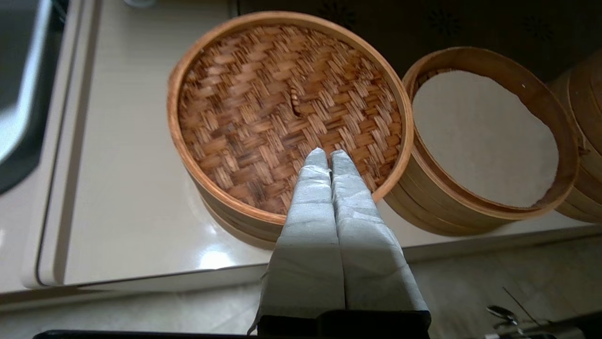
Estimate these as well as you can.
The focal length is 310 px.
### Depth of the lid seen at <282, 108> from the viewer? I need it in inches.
12.8 in

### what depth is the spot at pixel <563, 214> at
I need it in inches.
20.7 in

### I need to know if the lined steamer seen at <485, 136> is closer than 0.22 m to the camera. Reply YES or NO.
NO

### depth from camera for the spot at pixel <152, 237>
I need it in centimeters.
40.3 cm

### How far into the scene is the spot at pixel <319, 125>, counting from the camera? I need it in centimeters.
32.6 cm

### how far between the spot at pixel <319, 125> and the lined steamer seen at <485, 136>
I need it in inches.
10.3 in

